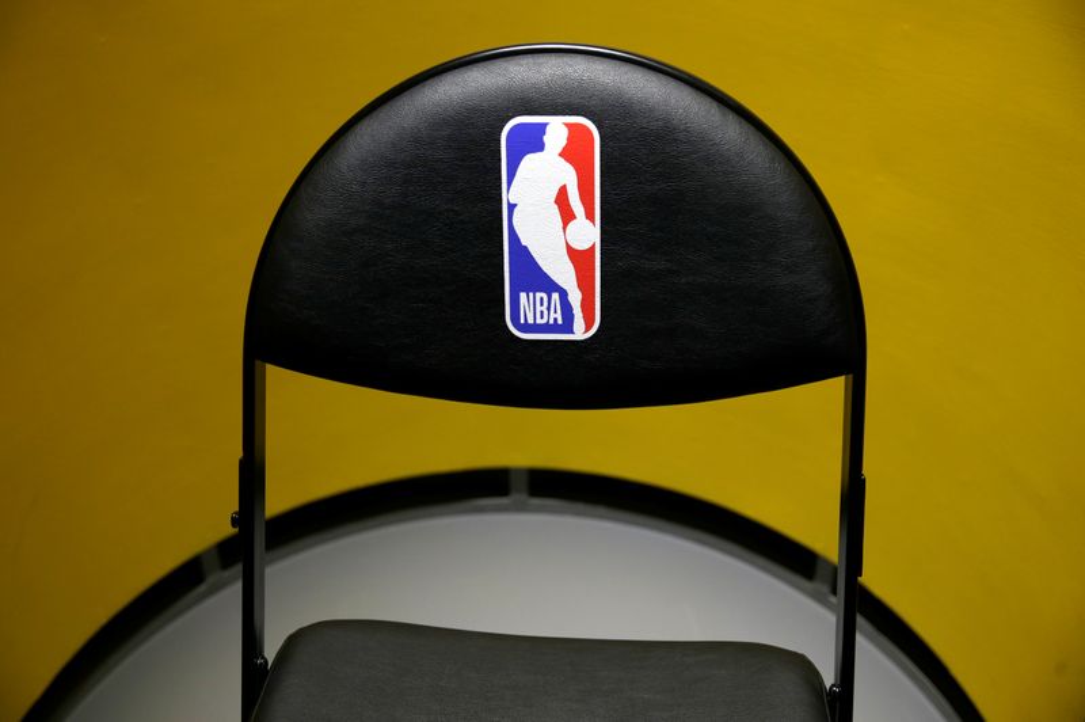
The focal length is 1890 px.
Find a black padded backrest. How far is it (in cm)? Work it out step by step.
Pixel: (663, 247)
Edge pixels: (267, 242), (848, 258)
Size in pixels = √((848 − 267)² + (258 − 242)²) = 581 px
True size ≈ 40.5 cm
Distance = focal length × true size / size in pixels = 1890 × 40.5 / 581 = 131.7 cm
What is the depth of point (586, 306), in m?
1.329
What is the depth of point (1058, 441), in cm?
172.2
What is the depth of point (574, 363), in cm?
134.0
